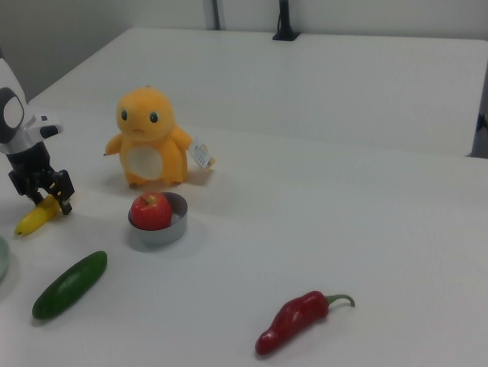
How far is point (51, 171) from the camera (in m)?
1.162
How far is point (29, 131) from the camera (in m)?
1.096
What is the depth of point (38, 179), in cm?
116.2
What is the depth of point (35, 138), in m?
1.108
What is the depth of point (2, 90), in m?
1.019
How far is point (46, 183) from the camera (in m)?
1.170
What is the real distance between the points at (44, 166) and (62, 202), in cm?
8.9
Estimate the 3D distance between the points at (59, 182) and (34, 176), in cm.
6.3
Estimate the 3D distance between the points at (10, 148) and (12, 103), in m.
0.118
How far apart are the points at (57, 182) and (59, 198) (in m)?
0.047
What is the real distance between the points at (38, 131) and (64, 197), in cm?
14.8
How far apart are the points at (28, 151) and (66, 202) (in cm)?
14.0
